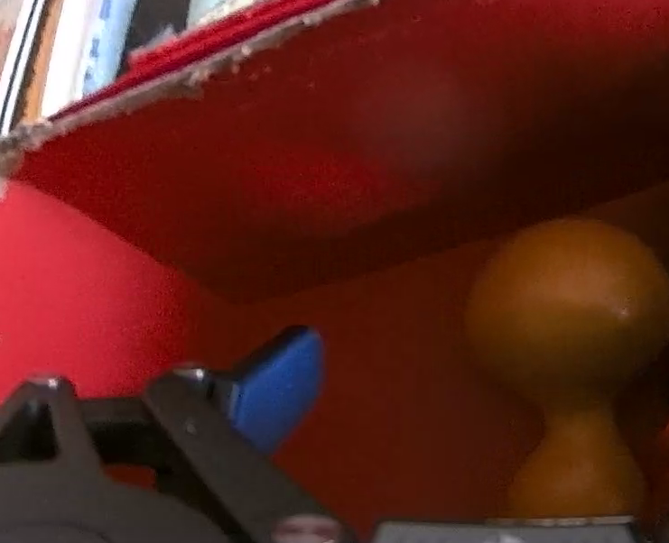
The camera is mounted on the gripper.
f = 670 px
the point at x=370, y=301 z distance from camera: 24 centimeters
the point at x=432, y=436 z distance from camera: 21 centimeters
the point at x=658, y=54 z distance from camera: 15 centimeters
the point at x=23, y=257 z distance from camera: 16 centimeters
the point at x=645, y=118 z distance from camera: 17 centimeters
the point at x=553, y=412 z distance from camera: 17 centimeters
